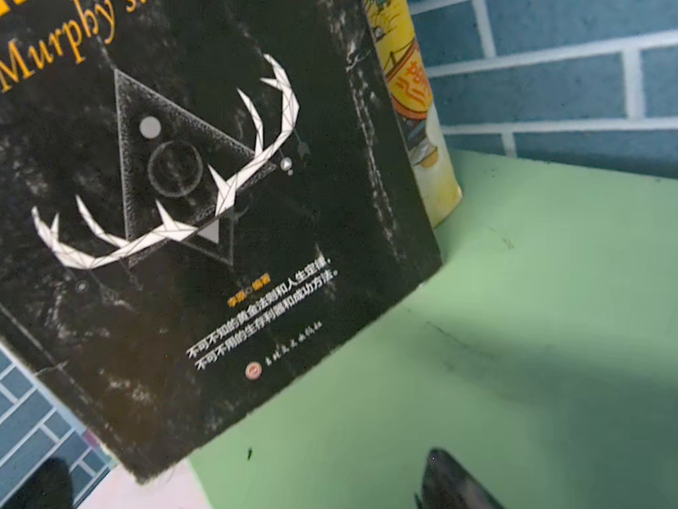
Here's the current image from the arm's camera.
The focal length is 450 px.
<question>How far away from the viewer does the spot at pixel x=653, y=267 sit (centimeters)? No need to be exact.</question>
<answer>The estimated depth of the spot at pixel x=653, y=267 from the camera is 17 centimeters.</answer>
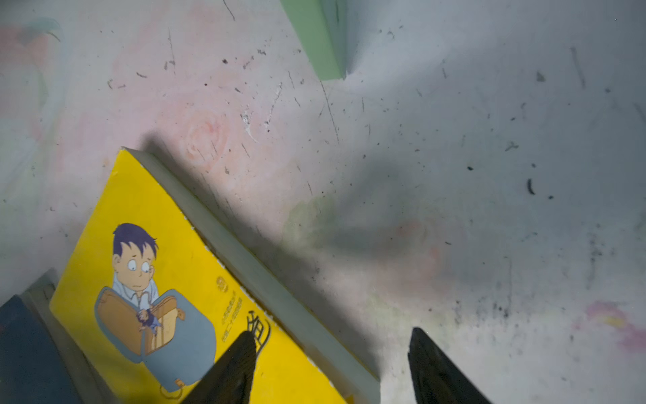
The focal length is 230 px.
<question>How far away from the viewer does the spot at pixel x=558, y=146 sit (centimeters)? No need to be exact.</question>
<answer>The estimated depth of the spot at pixel x=558, y=146 from the camera is 11 centimeters.</answer>
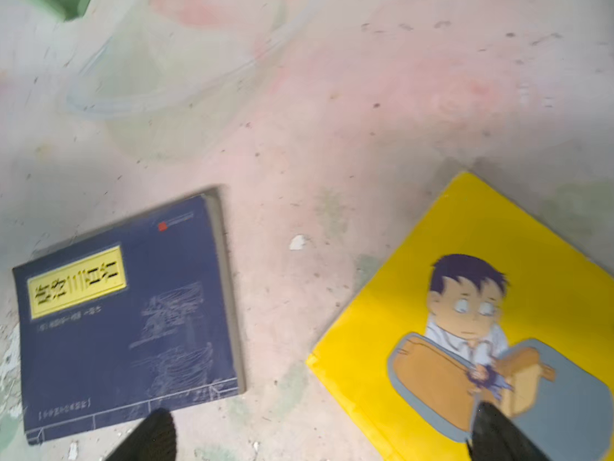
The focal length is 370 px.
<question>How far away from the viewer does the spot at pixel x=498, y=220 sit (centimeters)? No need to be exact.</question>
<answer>The estimated depth of the spot at pixel x=498, y=220 from the camera is 20 centimeters.</answer>
